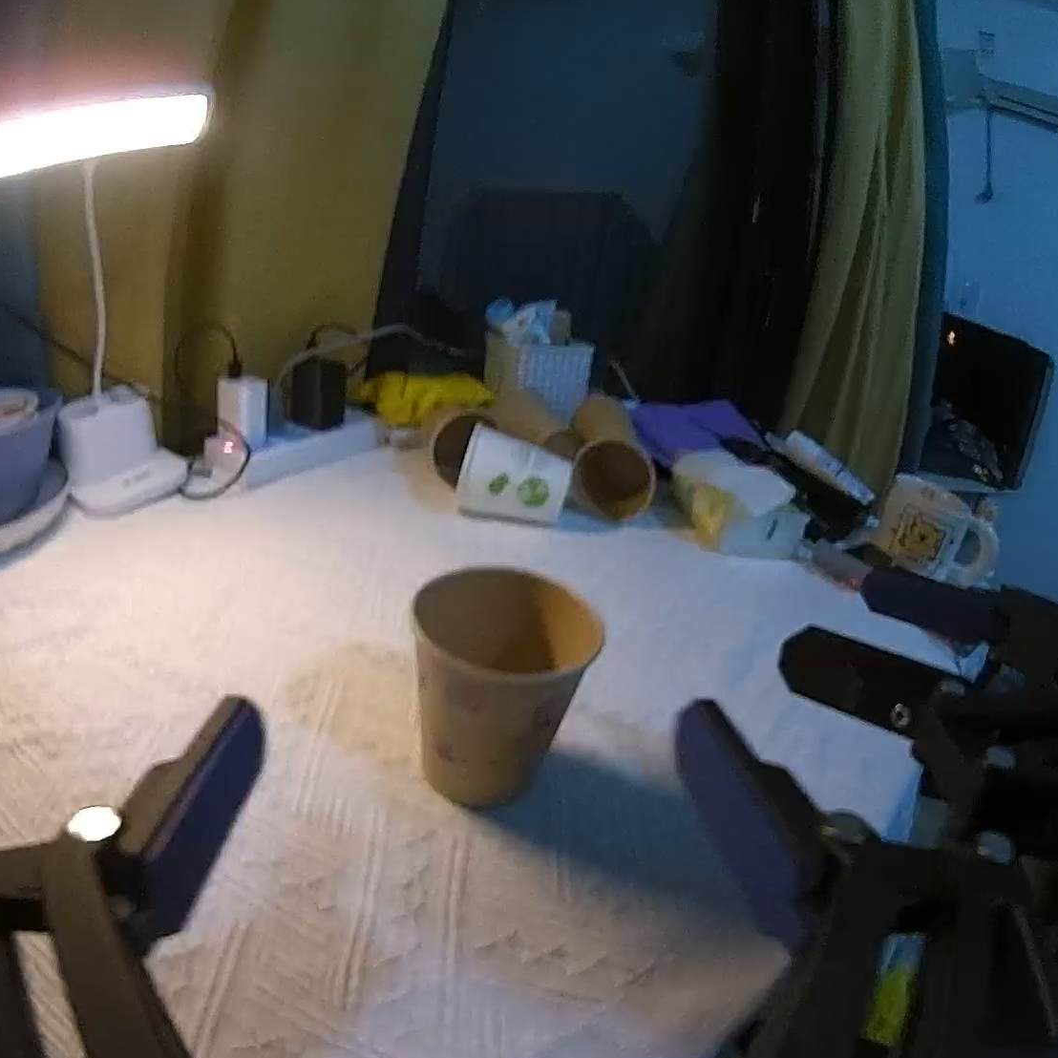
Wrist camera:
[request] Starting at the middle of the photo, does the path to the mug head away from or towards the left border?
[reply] away from
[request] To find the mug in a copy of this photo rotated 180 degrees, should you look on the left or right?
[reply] left
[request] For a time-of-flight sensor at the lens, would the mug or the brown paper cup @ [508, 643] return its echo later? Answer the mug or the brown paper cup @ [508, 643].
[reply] the mug
